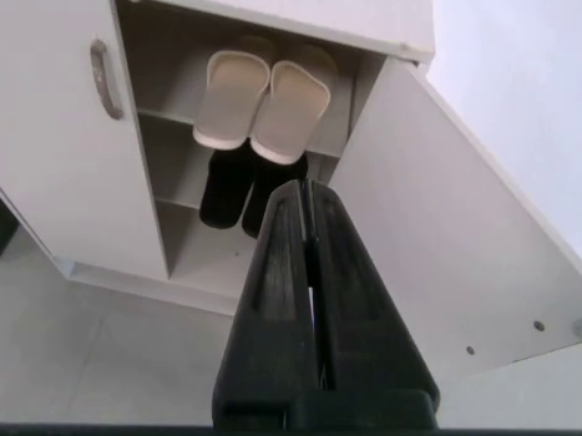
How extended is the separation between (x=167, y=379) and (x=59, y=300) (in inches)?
14.65

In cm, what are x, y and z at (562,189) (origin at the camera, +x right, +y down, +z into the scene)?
(53.8, -5.6, 83.4)

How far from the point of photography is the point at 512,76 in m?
0.663

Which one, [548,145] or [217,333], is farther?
[217,333]

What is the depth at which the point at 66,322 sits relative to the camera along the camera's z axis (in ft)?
3.481

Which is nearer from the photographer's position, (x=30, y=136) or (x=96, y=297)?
(x=30, y=136)

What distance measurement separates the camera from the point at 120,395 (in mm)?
989

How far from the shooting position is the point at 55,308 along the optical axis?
1.074 meters

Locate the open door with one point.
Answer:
(464,229)

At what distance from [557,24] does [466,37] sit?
0.118m

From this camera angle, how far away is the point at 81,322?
1064 millimetres

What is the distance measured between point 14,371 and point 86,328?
0.622 feet

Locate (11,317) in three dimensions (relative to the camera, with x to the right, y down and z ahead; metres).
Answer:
(-0.741, 0.263, 1.051)

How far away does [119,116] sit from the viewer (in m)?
0.426

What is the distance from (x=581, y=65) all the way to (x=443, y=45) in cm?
20.9

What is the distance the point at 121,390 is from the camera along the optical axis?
0.994m

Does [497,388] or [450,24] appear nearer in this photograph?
[450,24]

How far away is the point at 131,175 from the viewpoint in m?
0.511
